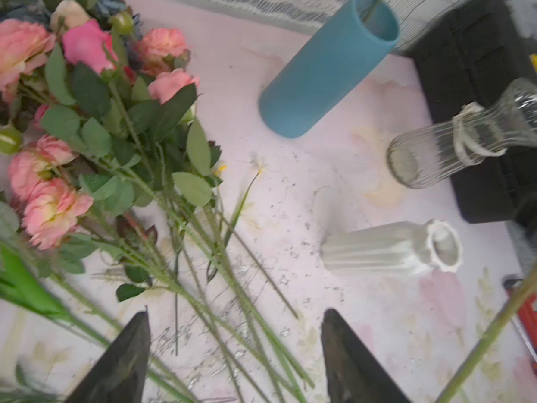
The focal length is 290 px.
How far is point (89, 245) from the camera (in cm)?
34.5
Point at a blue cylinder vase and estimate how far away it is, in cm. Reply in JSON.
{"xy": [329, 64], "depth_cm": 35.0}
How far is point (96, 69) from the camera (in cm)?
28.8
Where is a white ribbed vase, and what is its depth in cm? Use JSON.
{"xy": [392, 247], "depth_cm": 33.2}
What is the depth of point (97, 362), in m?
0.073
